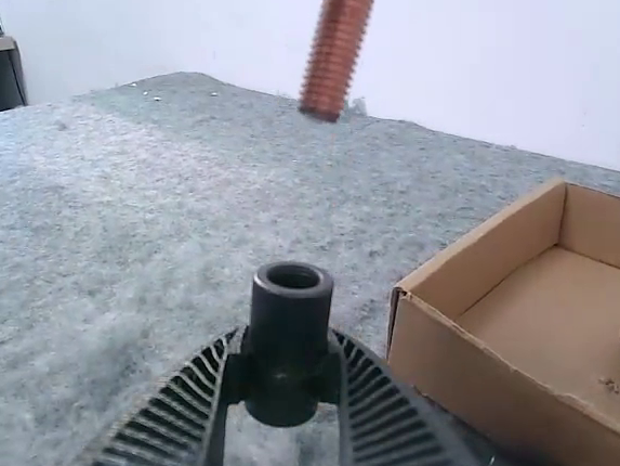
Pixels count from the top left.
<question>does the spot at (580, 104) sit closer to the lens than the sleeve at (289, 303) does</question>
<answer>No</answer>
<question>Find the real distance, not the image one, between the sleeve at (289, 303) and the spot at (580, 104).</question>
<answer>38.3 cm</answer>
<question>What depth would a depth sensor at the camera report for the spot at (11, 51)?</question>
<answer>105.0 cm</answer>
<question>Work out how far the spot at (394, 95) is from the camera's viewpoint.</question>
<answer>50.5 cm</answer>
